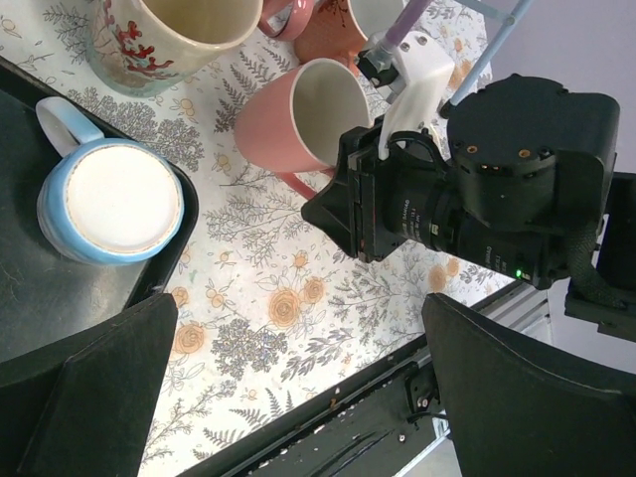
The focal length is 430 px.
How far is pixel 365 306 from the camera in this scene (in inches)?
20.63

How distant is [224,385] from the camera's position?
0.406 metres

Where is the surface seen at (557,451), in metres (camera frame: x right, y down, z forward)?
(0.040, 0.036, 0.071)

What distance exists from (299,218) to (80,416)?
388 millimetres

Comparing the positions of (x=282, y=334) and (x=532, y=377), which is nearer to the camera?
(x=532, y=377)

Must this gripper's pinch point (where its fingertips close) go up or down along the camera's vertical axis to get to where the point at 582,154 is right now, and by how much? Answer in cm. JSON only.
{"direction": "up", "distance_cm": 5.4}

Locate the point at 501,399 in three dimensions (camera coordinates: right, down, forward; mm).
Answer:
(39, 35, 91)

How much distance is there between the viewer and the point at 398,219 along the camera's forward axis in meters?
0.291

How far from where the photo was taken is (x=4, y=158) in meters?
0.303

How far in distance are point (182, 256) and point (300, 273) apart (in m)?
0.134

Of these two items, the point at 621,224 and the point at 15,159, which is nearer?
the point at 621,224

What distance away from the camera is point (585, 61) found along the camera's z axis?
0.665 metres

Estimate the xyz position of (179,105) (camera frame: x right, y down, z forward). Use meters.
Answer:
(-0.127, -0.121, 0.387)

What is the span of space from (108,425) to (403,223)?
226 mm

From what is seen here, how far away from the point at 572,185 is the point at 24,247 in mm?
352

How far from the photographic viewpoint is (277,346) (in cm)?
44.5

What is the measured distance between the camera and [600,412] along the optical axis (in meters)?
0.061

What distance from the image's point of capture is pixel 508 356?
8.9 cm

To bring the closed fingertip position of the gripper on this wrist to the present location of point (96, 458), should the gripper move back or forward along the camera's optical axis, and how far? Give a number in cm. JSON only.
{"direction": "back", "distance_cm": 5.8}

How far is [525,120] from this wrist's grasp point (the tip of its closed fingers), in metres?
0.125

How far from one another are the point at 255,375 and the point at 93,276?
183 millimetres

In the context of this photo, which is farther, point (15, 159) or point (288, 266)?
point (288, 266)

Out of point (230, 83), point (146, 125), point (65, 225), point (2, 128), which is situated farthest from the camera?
point (230, 83)

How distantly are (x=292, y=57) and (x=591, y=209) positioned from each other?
362 millimetres

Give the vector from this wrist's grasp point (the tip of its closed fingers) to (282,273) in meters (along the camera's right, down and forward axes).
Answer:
(-0.032, 0.017, 0.302)

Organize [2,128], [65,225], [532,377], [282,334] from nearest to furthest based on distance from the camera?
[532,377]
[65,225]
[2,128]
[282,334]

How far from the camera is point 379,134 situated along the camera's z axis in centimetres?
28.7
